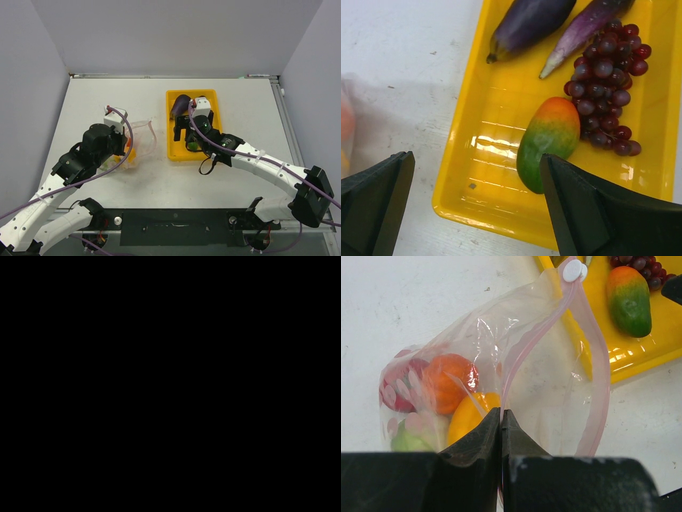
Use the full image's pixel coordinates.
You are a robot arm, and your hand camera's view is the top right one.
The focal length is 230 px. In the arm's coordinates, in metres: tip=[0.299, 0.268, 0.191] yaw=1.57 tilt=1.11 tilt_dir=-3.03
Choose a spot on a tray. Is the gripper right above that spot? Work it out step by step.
Tray: at (678, 81)
Going straight down, the gripper lands at: (505, 170)
Error right in the image ≈ 0.198 m
Error up in the image ≈ 0.092 m
Image right, in the arm's axes = (cos(yaw), sin(yaw)) = (cos(1.57), sin(1.57)) = (0.001, 1.000)
Image up, in the arm's axes = (-sin(yaw), cos(yaw)) = (-1.000, 0.001)
Move = error right × image right + error up × image up = 0.198 × (0.001, 1.000) + 0.092 × (-1.000, 0.001) = (-0.092, 0.198) m
New position = tip + move = (0.299, 0.268) + (-0.092, 0.198) = (0.207, 0.466) m
Distance to move = √((-0.092)² + 0.198²) = 0.218 m
Lined up (within 0.02 m)? 0.218 ≥ 0.02, so no
